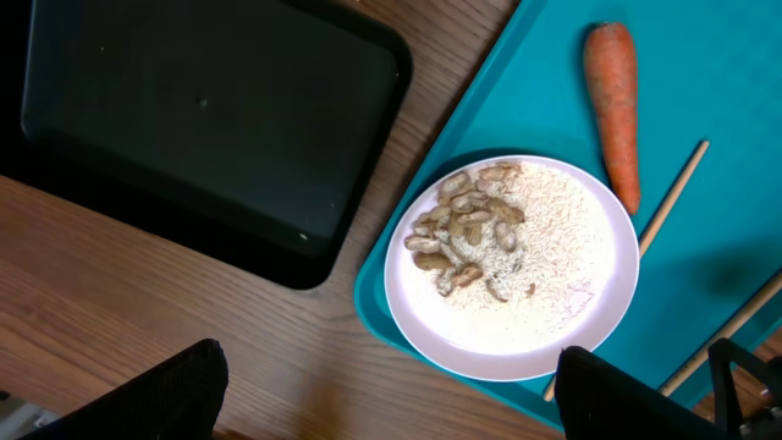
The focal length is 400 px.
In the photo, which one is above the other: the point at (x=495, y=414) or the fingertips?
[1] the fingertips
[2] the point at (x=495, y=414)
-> 1
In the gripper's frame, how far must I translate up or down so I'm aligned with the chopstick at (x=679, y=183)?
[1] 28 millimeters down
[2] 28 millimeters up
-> 1
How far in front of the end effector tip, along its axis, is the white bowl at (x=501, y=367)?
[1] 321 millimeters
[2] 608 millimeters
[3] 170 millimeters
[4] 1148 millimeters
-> 3
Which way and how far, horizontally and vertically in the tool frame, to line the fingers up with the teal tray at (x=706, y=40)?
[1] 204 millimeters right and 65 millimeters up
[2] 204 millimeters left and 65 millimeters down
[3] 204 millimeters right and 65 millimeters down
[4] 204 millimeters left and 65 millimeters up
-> 1
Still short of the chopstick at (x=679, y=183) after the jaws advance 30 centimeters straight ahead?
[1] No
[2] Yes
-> 1
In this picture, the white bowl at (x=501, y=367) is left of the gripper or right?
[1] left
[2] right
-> 2
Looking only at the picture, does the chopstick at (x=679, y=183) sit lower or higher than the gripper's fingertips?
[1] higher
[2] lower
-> 1
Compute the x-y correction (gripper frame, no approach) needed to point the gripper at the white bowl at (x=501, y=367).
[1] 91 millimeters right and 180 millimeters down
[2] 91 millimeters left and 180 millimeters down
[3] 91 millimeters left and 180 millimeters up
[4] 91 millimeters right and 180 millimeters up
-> 1
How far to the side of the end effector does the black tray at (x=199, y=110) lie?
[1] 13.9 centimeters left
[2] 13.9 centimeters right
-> 1
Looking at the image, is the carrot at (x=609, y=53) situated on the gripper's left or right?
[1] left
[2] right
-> 2
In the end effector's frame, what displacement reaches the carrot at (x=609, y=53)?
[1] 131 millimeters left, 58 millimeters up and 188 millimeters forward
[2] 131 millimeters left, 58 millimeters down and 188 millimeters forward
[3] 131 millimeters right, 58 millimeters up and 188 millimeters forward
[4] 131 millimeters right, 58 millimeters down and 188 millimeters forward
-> 3
